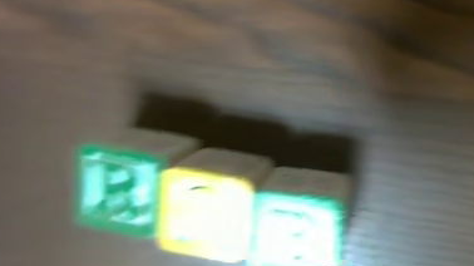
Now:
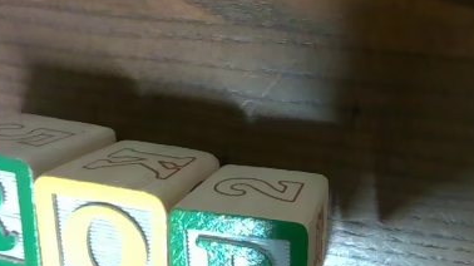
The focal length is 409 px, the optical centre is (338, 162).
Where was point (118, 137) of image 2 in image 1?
[205, 144]
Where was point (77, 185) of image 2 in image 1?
[191, 174]
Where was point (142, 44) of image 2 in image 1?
[224, 82]
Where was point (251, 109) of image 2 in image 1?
[298, 129]
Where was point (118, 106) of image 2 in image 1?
[203, 123]
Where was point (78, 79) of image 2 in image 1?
[176, 105]
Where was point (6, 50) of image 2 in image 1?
[127, 84]
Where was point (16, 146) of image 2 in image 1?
[148, 150]
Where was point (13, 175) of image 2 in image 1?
[148, 168]
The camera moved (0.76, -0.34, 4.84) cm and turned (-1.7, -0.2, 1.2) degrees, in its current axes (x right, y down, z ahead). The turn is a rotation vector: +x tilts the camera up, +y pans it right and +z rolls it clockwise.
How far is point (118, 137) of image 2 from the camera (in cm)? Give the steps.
In image 1: (205, 144)
Lens distortion: small
Without the rotation = (205, 144) rotated by (1.7, 0.2, -1.2) degrees = (206, 135)
Shift in x = 206 - 118 = 88 px
Pixels from centre = 206 - 338 = -132 px
Depth = (focal length · move right - pixels from centre · move ahead) / shift = (409 · 0.76 - (-132) · 4.84) / 88 = (310.84 - (-638.88)) / 88 = 949.72 / 88 = 10.8 cm
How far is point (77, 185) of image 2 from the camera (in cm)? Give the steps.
In image 1: (191, 174)
Lens distortion: small
Without the rotation = (191, 174) rotated by (1.7, 0.2, -1.2) degrees = (193, 165)
Shift in x = 193 - 77 = 116 px
Pixels from centre = 193 - 338 = -145 px
Depth = (focal length · move right - pixels from centre · move ahead) / shift = (409 · 0.76 - (-145) · 4.84) / 116 = (310.84 - (-701.8)) / 116 = 1012.64 / 116 = 8.7 cm
